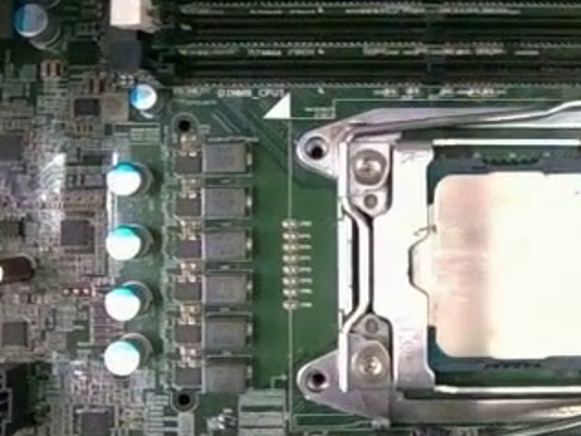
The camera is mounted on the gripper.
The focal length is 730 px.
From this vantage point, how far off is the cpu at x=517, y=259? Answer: 167 mm
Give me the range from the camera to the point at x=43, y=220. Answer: 183 mm
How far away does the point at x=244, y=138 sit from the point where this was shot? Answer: 180 mm
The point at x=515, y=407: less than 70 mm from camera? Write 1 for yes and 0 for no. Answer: 0
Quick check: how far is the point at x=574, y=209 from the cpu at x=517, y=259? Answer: 18 mm
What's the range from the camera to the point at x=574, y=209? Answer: 166 mm
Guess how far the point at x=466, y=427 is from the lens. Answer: 174 mm
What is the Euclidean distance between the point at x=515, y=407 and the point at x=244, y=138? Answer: 93 mm
